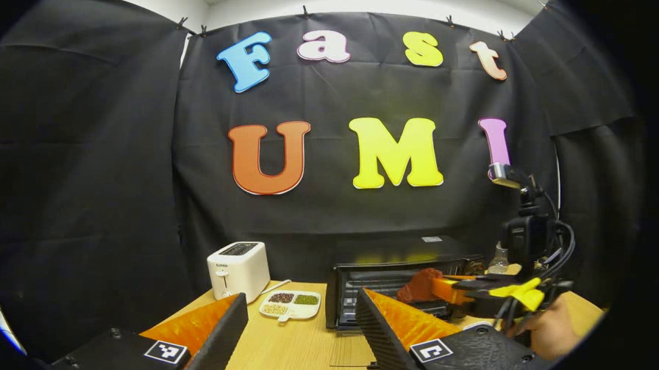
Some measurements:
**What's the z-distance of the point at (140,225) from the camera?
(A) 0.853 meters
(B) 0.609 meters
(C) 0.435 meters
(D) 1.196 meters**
(B) 0.609 meters

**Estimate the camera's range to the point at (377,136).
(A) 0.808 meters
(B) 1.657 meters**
(A) 0.808 meters

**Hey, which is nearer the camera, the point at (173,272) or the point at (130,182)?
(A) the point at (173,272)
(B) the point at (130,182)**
(B) the point at (130,182)

